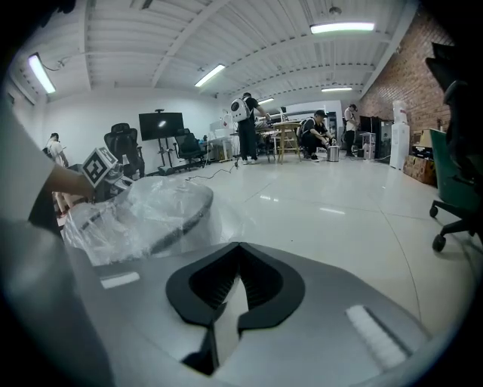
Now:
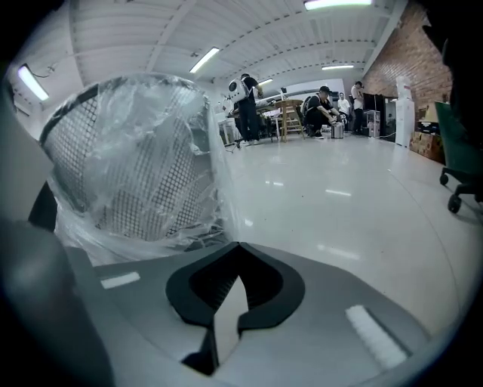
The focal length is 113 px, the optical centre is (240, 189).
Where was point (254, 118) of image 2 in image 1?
[253, 137]
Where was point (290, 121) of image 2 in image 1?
[288, 140]
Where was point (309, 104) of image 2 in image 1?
[304, 127]
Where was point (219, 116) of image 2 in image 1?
[220, 131]
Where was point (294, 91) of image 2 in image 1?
[293, 111]
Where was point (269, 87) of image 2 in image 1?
[269, 106]
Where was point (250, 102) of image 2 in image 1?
[250, 123]
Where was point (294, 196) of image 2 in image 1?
[284, 239]
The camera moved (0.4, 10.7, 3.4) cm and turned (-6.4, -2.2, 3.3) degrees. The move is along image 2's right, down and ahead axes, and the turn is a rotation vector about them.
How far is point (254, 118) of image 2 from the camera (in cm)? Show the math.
Match in image 1: (253, 137)
Lens distortion: too large to triangulate
Depth by eye ≈ 197.2 cm
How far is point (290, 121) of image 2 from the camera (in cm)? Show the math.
Match in image 1: (288, 140)
Lens distortion: too large to triangulate
Depth by eye ≈ 423.6 cm
